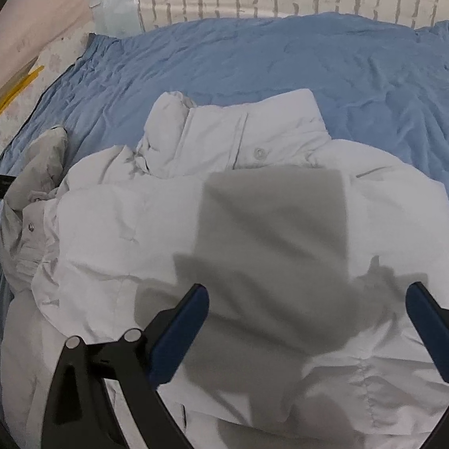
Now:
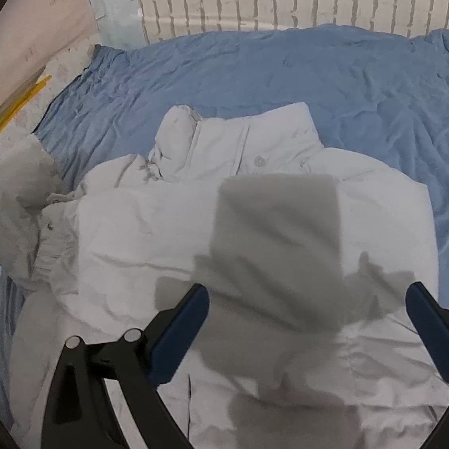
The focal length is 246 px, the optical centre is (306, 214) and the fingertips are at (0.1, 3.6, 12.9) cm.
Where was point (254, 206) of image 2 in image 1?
[253, 206]
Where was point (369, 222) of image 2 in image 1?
[386, 226]
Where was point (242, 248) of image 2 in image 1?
[239, 258]
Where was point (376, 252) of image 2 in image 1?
[389, 257]
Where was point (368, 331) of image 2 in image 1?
[383, 352]
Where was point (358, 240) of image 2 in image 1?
[369, 244]
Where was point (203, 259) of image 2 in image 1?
[194, 271]
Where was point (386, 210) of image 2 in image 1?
[404, 212]
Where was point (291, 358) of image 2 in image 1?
[299, 384]
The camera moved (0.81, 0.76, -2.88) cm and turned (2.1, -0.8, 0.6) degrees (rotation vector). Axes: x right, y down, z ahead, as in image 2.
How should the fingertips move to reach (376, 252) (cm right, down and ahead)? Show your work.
Same point in image 1: (389, 257)
Lens distortion: too large to triangulate
Estimated depth ≈ 17.7 cm
Right of the camera ≈ 5.2 cm
Down from the camera ≈ 2.8 cm
From the fingertips = (right, down, depth) - fingertips = (5.2, 2.8, 17.7) - (0.1, 3.6, 12.9) = (5.1, -0.8, 4.8) cm
If I closed now, would that point be between the fingertips? no
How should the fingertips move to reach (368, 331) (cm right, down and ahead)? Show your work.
Same point in image 1: (383, 352)
Lens distortion: too large to triangulate
Estimated depth ≈ 14.4 cm
Right of the camera ≈ 4.0 cm
Down from the camera ≈ 7.7 cm
From the fingertips = (right, down, depth) - fingertips = (4.0, 7.7, 14.4) - (0.1, 3.6, 12.9) = (3.9, 4.1, 1.5) cm
If I closed now, would that point be between the fingertips? no
